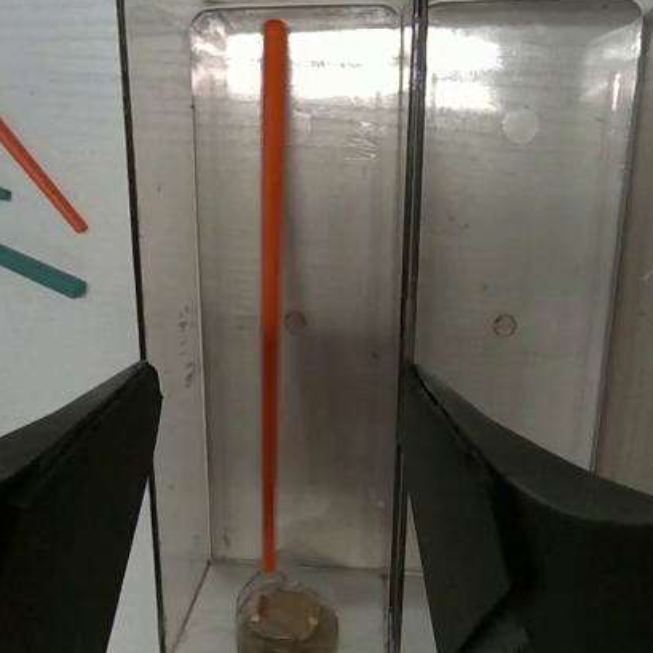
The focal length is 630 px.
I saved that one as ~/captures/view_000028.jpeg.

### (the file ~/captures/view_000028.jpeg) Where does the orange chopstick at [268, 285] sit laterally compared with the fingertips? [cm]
Left by 0.8 cm

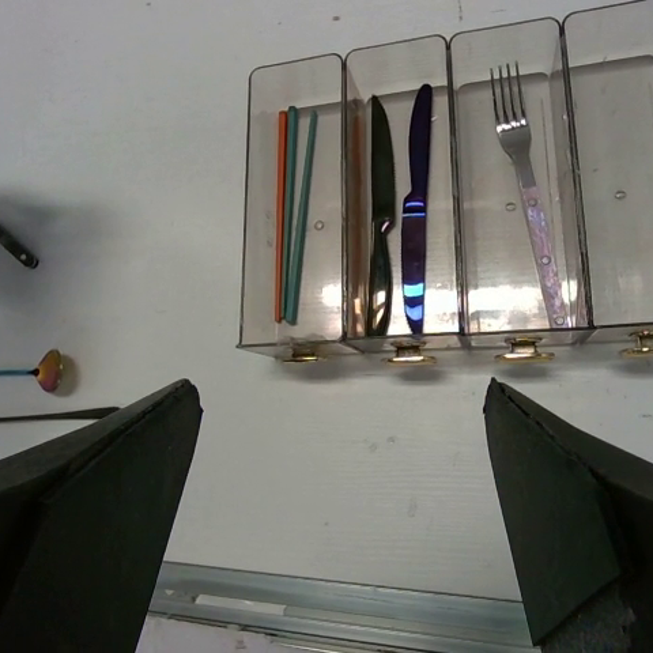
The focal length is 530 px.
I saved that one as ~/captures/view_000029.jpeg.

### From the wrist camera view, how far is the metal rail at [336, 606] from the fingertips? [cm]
31.4 cm

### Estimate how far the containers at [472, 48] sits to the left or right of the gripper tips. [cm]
Right by 8.6 cm

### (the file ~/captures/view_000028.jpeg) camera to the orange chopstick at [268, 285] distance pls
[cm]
23.8 cm

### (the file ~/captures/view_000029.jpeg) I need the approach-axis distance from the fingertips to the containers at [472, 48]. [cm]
33.7 cm

